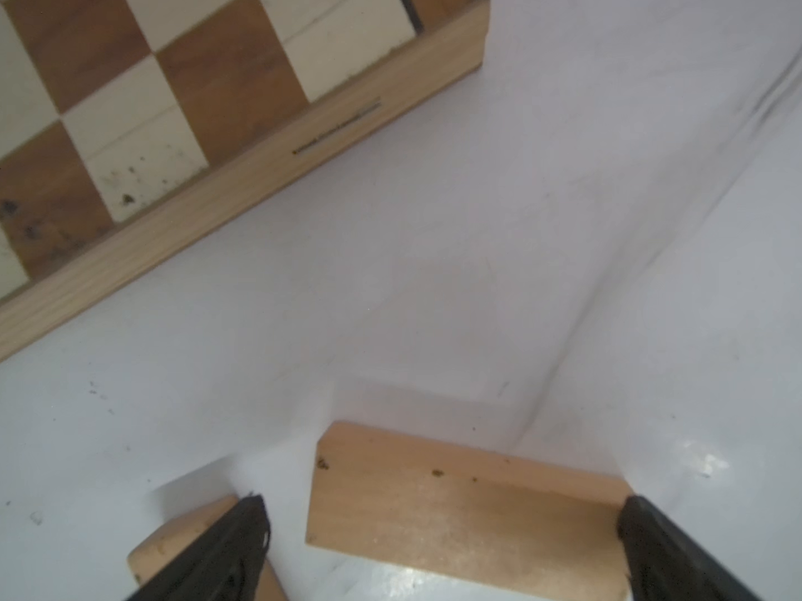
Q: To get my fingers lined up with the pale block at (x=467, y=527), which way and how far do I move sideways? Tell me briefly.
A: Close to 0.3 inches right.
